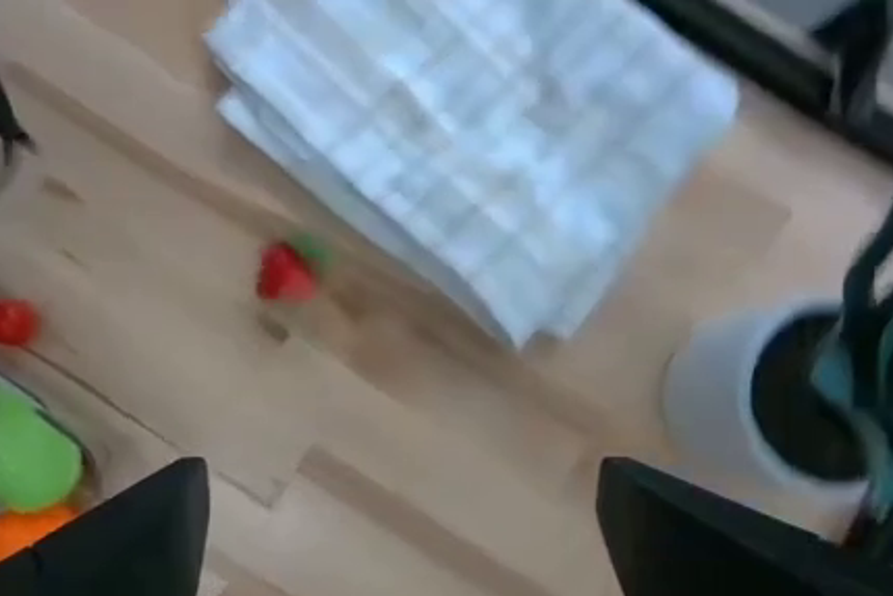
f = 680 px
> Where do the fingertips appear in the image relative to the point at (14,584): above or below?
In the image, the fingertips are above the point at (14,584).
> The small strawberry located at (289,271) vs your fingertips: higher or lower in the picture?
In the picture, the small strawberry located at (289,271) appears higher than the fingertips.
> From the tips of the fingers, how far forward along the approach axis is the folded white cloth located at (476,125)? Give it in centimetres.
29.4 cm in the pointing direction.
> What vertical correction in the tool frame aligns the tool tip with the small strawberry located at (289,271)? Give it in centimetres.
The up/down offset of the small strawberry located at (289,271) from the tool axis, in the gripper frame, is 2.5 cm down.
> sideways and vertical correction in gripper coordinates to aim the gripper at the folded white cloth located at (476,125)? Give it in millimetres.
Move the gripper 54 mm right and 52 mm up.
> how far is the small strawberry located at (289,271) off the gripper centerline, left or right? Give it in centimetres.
About 4.9 cm left, I think.
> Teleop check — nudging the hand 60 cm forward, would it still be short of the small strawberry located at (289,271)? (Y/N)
N
